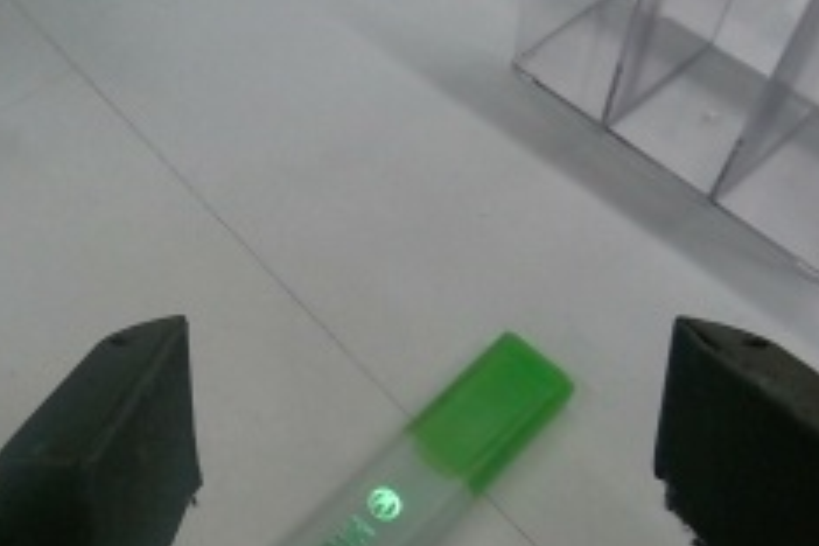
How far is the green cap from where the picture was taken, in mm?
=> 187 millimetres
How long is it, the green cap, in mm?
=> 40 millimetres
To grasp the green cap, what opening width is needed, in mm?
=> 23 millimetres
